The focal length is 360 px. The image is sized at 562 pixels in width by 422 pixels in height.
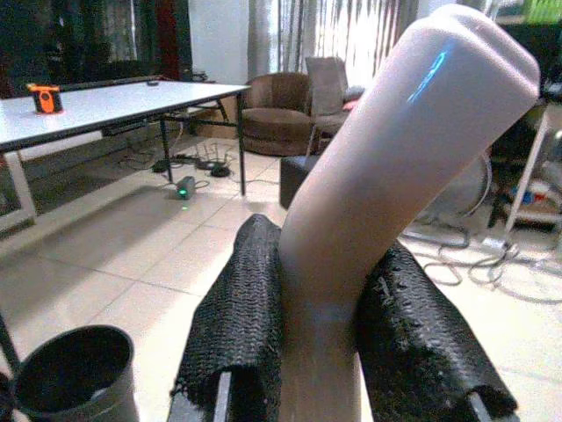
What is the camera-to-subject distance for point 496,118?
2.43 inches

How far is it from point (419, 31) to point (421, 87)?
1.1cm

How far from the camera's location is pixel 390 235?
0.067 m

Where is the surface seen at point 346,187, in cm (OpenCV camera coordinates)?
(1.2, -0.4, 6.5)

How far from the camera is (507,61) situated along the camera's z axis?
62 millimetres

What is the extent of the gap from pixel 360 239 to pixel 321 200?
1.0 centimetres

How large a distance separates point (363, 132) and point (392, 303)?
31mm

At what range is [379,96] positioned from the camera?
6.5 centimetres

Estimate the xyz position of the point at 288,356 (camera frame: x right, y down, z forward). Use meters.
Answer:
(0.002, 0.033, 0.079)

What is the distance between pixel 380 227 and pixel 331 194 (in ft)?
0.035

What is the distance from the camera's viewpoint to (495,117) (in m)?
0.062

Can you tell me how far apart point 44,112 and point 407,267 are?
130.0 cm

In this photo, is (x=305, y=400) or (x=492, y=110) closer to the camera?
(x=492, y=110)

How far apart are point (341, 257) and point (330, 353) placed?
2.4cm

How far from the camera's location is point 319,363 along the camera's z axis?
7.8cm

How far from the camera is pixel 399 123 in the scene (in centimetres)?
6.2

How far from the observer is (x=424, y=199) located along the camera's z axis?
0.066 meters

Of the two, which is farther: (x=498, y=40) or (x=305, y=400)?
(x=305, y=400)

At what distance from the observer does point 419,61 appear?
6.1 centimetres

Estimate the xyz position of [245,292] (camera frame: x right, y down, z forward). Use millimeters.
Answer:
(-6, 15, 62)
